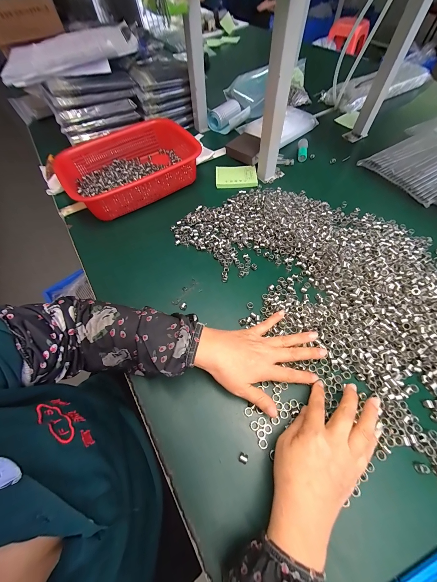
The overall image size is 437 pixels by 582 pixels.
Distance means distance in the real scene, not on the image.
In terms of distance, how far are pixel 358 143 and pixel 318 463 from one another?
2.508 feet

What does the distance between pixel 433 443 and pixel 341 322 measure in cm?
16.6

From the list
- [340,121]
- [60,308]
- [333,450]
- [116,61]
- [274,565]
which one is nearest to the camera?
[274,565]

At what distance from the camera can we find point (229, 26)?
1.29 m

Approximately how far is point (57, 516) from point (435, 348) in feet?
1.46

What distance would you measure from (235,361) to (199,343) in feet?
0.16

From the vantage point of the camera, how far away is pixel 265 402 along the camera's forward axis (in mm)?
268

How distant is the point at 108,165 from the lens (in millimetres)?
551

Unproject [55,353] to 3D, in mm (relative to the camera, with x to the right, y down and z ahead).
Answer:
(-169, 65, 235)

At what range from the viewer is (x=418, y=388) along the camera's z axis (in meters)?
0.30

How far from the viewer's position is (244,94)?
695 mm

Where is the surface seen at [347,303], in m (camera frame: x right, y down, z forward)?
(0.204, 0.020, 0.358)

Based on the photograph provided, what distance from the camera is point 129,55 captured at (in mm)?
559

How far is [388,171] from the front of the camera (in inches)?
20.70

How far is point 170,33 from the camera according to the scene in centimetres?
121.7

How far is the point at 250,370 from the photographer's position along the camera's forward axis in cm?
26.9

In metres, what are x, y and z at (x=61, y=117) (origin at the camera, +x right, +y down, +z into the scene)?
(-0.372, -0.411, 0.535)

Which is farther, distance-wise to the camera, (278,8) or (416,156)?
(416,156)

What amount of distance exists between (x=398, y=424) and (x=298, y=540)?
0.18 metres

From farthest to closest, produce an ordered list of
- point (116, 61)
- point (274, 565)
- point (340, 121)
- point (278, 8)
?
point (340, 121) > point (116, 61) > point (278, 8) > point (274, 565)

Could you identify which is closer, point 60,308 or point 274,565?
point 274,565

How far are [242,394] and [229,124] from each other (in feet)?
2.41

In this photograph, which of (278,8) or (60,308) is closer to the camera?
(60,308)
